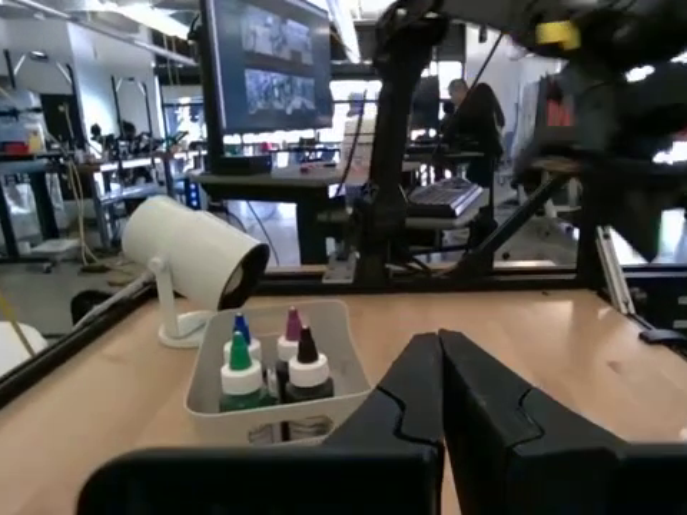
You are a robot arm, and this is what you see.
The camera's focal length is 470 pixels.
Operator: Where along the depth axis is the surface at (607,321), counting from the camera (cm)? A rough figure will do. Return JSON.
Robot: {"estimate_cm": 61}
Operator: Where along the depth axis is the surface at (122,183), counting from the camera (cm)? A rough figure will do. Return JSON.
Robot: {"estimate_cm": 429}
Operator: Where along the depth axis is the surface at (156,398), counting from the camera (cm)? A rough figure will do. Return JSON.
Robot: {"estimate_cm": 49}
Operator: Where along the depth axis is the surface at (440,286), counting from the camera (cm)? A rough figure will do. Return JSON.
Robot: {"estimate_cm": 78}
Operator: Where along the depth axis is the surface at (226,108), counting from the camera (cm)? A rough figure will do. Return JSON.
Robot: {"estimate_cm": 125}
